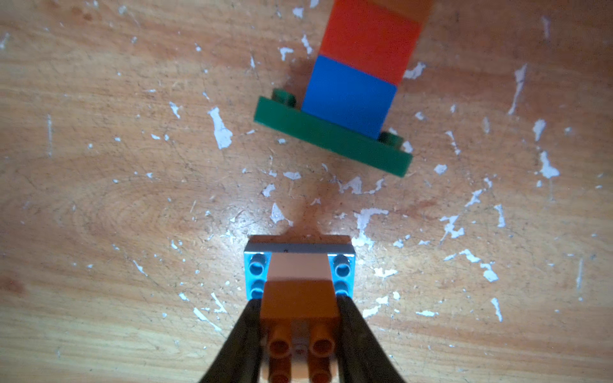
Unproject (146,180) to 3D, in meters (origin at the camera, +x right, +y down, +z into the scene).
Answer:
(-0.087, -0.003, 0.123)

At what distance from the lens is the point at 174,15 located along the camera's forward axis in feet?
0.34

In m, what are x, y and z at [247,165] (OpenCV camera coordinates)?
(-0.029, -0.011, 0.120)

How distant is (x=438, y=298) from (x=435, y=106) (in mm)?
112

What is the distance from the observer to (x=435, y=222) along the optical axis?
0.415 feet

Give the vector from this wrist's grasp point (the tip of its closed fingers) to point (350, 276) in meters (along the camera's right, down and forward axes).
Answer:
(0.028, -0.003, 0.027)

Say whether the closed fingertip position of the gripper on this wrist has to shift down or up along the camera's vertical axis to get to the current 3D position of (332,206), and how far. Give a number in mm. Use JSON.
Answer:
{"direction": "up", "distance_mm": 40}

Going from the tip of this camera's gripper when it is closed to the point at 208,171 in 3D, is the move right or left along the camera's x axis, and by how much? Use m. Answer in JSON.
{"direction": "left", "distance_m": 0.052}

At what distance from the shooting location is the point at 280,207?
0.13 m

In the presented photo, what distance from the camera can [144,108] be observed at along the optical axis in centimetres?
11.3

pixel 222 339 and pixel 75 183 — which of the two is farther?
pixel 222 339

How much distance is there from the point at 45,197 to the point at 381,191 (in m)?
0.20

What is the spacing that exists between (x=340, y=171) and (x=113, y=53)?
0.13 metres

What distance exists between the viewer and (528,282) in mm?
136

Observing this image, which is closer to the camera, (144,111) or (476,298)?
(144,111)

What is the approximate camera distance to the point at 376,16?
0.243ft

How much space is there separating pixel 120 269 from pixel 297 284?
0.408ft

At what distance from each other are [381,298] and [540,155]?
0.12 meters

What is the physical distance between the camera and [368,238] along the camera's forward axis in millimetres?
130

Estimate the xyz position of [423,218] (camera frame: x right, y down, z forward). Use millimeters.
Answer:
(72, 17, 126)

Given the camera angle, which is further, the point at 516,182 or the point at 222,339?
the point at 222,339

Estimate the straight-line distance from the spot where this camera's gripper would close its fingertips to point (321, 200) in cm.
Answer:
5.3

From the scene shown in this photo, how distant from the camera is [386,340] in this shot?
149 millimetres

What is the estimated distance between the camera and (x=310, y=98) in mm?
81
